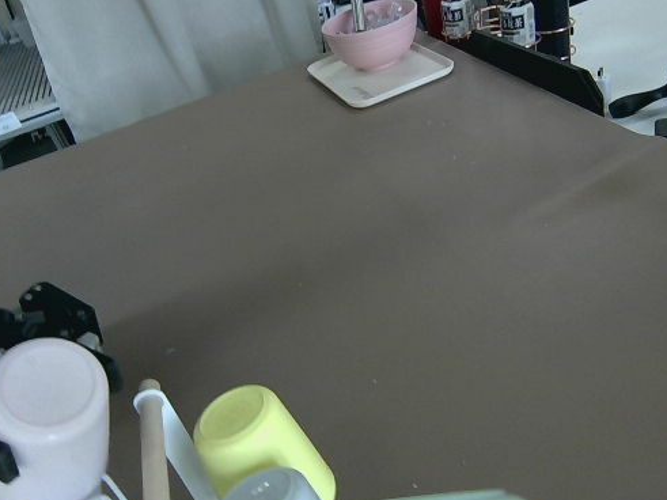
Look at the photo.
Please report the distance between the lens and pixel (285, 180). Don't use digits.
One hundred centimetres.
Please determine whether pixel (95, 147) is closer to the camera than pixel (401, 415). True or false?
False.
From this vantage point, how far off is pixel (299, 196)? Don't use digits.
Ninety-four centimetres.
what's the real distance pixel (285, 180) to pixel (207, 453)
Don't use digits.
Sixty-five centimetres.
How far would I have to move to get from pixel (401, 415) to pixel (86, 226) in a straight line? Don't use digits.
Seventy centimetres.
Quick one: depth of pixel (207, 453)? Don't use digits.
Thirty-nine centimetres.
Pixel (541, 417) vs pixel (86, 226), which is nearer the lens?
Pixel (541, 417).
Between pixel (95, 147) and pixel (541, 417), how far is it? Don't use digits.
One hundred thirteen centimetres.
